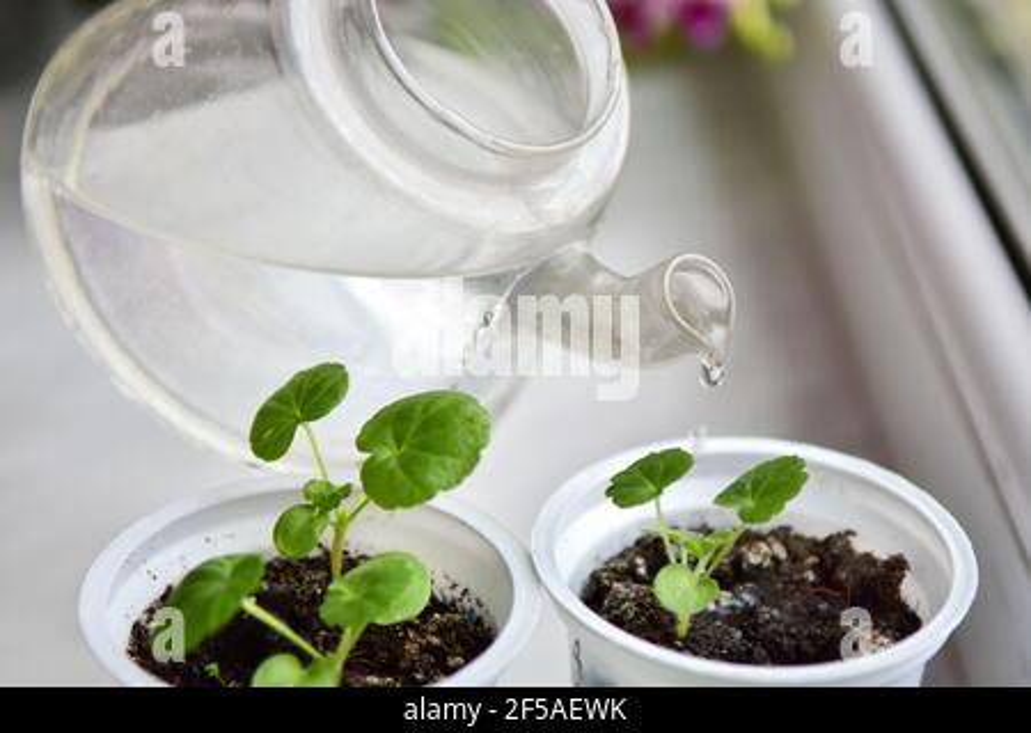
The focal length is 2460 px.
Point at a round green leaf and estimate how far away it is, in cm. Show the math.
Pixel: (422, 447)
Edge pixels: (363, 486), (482, 406)
Span in pixels = √((482 − 363)² + (486 − 406)²) = 143 px
True span ≈ 2.2 cm
Depth = focal length × true span ÷ span in pixels = 2460 × 2.2 ÷ 143 = 37.8 cm
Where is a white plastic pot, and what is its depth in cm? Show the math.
Pixel: (253, 525)
Edge pixels: (92, 566), (532, 571)
Span in pixels = √((532 − 92)² + (571 − 566)²) = 440 px
True span ≈ 7.5 cm
Depth = focal length × true span ÷ span in pixels = 2460 × 7.5 ÷ 440 = 41.9 cm
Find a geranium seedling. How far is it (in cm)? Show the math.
Pixel: (388, 482)
Edge pixels: (253, 683), (431, 392)
Span in pixels = √((431 − 253)² + (683 − 392)²) = 341 px
True span ≈ 5.3 cm
Depth = focal length × true span ÷ span in pixels = 2460 × 5.3 ÷ 341 = 38.2 cm
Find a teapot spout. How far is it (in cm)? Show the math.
Pixel: (635, 310)
Edge pixels: (512, 292), (732, 324)
Span in pixels = √((732 − 512)² + (324 − 292)²) = 222 px
True span ≈ 3.9 cm
Depth = focal length × true span ÷ span in pixels = 2460 × 3.9 ÷ 222 = 43.2 cm
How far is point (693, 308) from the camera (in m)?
0.424
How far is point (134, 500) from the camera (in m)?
0.495
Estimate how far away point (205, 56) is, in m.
0.430
